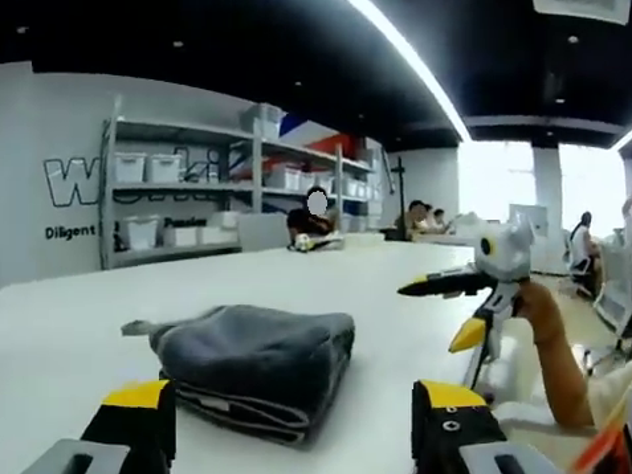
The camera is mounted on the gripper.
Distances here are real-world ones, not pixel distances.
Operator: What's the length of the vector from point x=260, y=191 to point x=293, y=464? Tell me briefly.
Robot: About 2.77 m, straight-line.
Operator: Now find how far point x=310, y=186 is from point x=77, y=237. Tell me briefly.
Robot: Roughly 2.77 m.
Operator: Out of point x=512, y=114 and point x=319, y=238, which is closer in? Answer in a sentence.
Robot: The nearer one is point x=319, y=238.
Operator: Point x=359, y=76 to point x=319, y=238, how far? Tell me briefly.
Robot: approx 2.91 m
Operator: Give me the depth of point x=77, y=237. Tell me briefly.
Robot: Roughly 1.89 m.
